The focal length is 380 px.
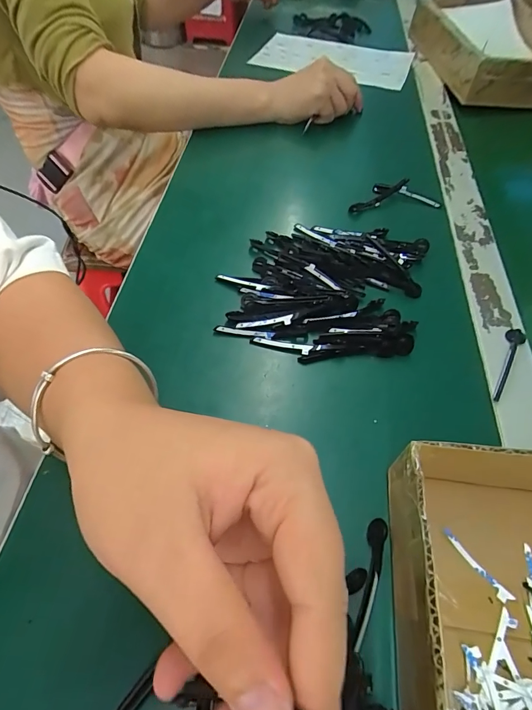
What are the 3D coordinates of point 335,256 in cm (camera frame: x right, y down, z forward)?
(6.3, -8.9, 34.3)

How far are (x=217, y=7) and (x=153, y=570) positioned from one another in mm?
2784

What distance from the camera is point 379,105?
0.525 m

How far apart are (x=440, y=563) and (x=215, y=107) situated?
51.0 cm

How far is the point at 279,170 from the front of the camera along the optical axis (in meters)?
0.449

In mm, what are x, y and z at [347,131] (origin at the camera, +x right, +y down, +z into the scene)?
(105, -287, 489)

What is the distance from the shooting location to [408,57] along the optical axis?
606mm

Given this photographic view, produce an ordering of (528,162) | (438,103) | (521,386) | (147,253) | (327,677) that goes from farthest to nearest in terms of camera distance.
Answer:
(528,162)
(438,103)
(147,253)
(521,386)
(327,677)

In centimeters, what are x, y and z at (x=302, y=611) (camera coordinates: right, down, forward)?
(1.0, 6.9, 10.3)

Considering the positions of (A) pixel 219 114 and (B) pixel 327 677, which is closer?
(B) pixel 327 677

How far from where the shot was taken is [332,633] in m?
0.100

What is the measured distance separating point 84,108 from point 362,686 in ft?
1.846

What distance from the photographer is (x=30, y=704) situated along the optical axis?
234 millimetres

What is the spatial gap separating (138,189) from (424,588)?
2.310 feet

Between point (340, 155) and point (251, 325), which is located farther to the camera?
point (340, 155)

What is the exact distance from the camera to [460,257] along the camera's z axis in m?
0.360

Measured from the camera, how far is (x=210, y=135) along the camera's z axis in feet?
1.530

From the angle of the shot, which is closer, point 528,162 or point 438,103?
point 438,103

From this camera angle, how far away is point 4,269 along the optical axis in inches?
9.46

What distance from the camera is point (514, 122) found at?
1.814 feet

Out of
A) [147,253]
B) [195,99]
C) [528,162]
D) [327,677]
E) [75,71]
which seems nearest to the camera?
[327,677]

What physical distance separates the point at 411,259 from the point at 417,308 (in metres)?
0.057

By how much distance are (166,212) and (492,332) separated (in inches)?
12.70
